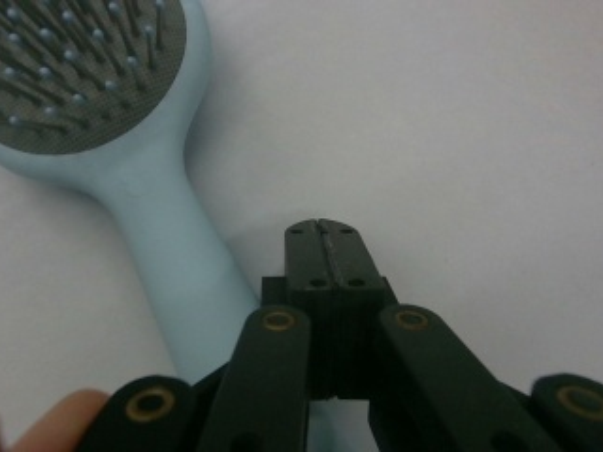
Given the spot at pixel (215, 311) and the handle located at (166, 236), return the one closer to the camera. That's the spot at pixel (215, 311).
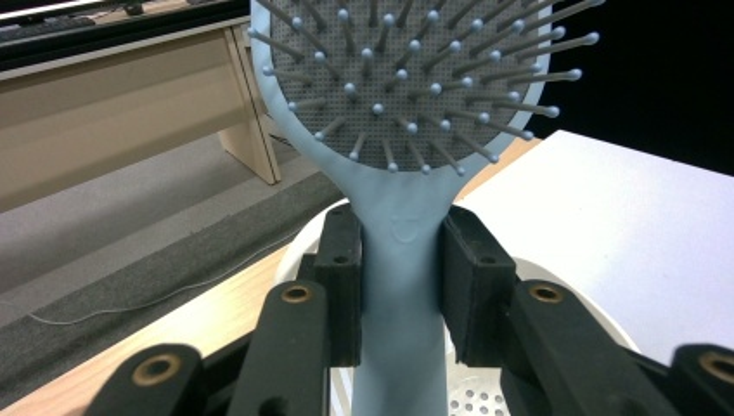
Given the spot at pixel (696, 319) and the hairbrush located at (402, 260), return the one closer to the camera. That's the hairbrush located at (402, 260).
